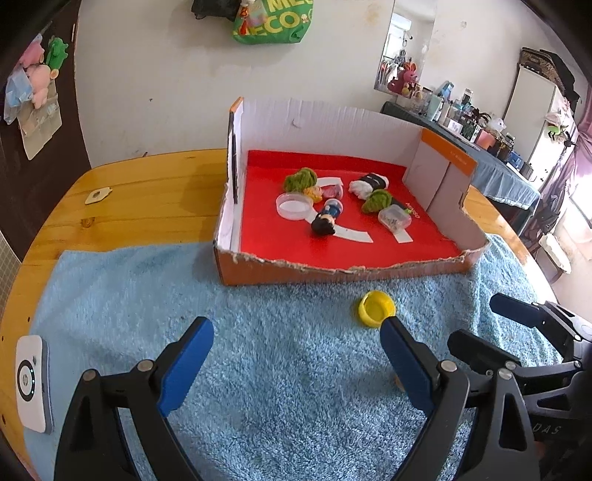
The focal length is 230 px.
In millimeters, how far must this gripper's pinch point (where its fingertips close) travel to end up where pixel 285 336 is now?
36

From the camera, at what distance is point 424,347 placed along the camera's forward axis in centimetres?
7.8

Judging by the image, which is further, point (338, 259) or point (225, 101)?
point (225, 101)

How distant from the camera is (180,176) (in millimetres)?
292

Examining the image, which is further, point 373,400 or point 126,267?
point 126,267

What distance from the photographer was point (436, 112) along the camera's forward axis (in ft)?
2.79

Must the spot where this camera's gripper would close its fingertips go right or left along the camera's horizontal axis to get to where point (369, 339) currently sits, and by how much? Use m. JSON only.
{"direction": "right", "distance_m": 0.058}

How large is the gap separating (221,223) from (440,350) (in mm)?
209

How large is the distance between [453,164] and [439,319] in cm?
20.3

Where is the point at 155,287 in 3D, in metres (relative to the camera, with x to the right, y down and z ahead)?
(-0.120, 0.026, 0.166)

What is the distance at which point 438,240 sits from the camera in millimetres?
244

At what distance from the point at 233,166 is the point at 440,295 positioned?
0.834ft

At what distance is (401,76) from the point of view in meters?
0.89

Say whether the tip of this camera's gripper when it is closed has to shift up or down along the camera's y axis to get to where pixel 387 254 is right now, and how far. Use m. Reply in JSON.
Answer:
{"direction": "up", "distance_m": 0.038}

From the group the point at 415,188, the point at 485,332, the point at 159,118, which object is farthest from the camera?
the point at 159,118

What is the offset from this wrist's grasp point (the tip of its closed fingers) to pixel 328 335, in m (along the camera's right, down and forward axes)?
(0.024, 0.024, 0.032)

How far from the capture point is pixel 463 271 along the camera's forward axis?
216mm

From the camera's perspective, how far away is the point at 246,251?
200 millimetres

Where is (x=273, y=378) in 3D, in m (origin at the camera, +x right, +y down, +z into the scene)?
(-0.015, 0.082, 0.136)

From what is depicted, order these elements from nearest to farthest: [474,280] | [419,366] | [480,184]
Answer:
1. [419,366]
2. [474,280]
3. [480,184]

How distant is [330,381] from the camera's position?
0.455 ft

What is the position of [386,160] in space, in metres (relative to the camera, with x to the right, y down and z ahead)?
(0.142, -0.153, 0.317)

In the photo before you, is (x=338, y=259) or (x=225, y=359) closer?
(x=225, y=359)

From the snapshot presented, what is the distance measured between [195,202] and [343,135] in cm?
22.2

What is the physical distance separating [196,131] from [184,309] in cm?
121.4

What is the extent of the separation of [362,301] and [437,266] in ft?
0.30

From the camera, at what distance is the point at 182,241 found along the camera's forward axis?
0.21 metres
